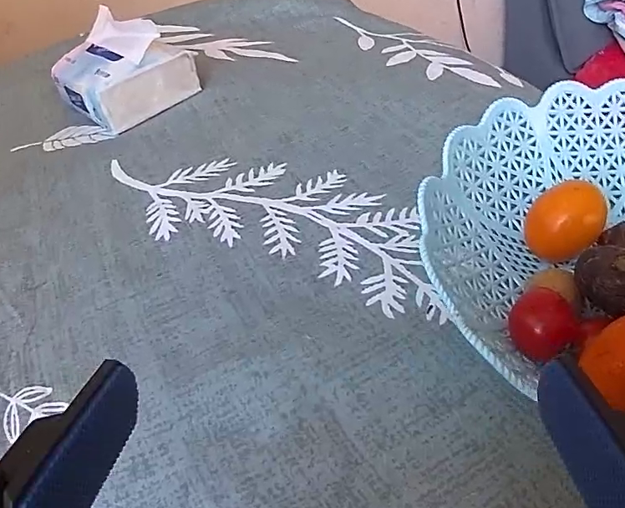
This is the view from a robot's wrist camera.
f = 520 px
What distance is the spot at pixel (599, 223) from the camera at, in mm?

215 millimeters

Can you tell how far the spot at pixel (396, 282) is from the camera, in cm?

25.0 centimeters

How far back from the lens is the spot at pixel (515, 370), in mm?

157 millimeters

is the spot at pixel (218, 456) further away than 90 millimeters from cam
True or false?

true

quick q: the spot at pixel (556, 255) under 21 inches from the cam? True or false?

true

